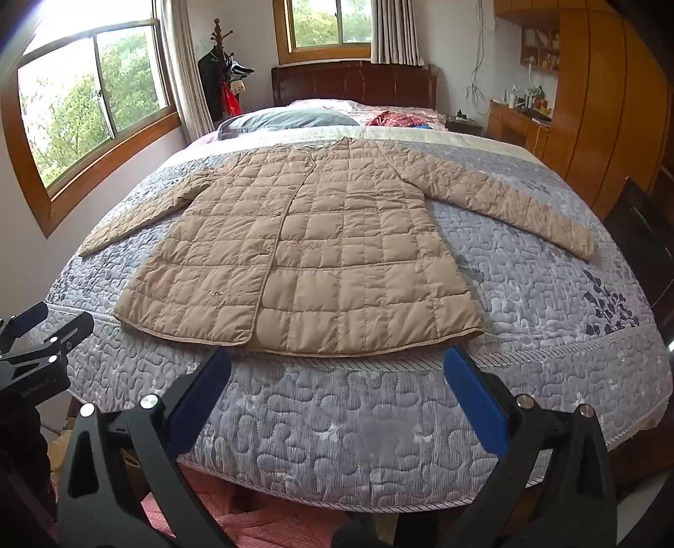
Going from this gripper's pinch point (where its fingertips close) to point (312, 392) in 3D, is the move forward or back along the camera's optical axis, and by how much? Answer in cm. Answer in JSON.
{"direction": "forward", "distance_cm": 10.7}

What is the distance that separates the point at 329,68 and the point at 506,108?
1854 millimetres

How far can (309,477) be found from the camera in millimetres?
180

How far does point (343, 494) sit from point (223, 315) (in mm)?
224

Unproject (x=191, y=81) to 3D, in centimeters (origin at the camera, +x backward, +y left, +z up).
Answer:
(-137.4, 116.3, 157.6)

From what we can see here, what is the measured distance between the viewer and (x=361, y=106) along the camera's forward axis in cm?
214.4

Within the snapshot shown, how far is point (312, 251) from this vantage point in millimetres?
340

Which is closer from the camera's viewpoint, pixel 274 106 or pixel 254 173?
pixel 254 173

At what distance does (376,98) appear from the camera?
2.210 metres

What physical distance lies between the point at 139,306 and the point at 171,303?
0.186 ft

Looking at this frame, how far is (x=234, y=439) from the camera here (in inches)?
7.99

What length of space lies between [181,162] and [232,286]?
2.395 ft

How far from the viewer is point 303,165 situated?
0.535 meters

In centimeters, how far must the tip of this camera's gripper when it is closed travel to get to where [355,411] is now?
12.9

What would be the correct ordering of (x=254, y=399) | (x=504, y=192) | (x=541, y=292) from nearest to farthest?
1. (x=254, y=399)
2. (x=541, y=292)
3. (x=504, y=192)

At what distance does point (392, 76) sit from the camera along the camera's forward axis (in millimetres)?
2009

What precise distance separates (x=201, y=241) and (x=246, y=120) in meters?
1.014

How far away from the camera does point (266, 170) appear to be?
53.0 centimetres

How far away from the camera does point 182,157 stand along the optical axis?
771 millimetres

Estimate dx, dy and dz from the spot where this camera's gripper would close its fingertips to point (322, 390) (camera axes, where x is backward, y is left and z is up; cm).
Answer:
(-10.7, 1.4, -7.3)

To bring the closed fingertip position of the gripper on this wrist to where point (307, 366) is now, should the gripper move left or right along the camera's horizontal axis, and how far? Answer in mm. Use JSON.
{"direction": "left", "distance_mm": 31}

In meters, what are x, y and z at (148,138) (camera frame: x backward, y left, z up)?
(-1.264, 1.325, 0.981)

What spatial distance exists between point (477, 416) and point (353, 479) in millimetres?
169

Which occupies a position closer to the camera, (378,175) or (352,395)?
(352,395)

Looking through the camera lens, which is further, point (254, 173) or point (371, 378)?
point (254, 173)

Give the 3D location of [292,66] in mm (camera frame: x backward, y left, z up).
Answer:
(-2042, 456, 2234)

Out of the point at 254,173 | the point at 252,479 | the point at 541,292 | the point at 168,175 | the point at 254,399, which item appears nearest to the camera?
the point at 252,479
